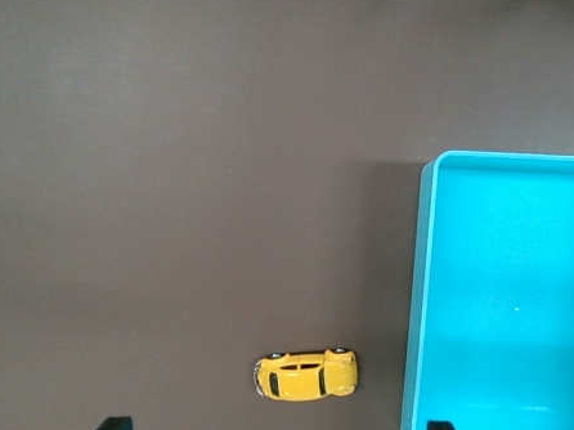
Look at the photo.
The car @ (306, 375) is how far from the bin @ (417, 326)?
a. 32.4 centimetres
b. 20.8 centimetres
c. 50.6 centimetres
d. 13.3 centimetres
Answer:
d.
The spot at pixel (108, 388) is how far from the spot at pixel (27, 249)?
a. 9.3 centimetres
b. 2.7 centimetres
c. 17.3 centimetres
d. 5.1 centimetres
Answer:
c.
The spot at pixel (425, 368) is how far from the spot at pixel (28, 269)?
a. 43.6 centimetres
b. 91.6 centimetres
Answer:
a.
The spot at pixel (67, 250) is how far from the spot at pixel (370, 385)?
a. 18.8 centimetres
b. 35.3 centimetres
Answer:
b.
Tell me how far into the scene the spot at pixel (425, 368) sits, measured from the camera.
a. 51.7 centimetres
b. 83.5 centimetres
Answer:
a.
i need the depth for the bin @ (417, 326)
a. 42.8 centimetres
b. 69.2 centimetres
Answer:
a.
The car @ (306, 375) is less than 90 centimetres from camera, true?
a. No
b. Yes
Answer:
b.
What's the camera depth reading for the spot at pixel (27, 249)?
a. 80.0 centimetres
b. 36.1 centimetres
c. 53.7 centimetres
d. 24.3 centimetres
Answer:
c.
